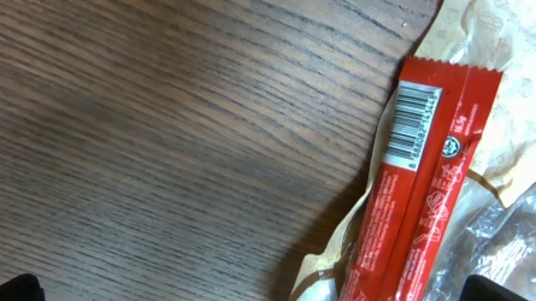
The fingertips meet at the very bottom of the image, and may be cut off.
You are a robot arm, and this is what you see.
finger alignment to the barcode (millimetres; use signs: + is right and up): (66, 28)
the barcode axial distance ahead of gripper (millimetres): 73
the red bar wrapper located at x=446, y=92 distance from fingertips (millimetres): 107
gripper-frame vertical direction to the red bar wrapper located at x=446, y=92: up
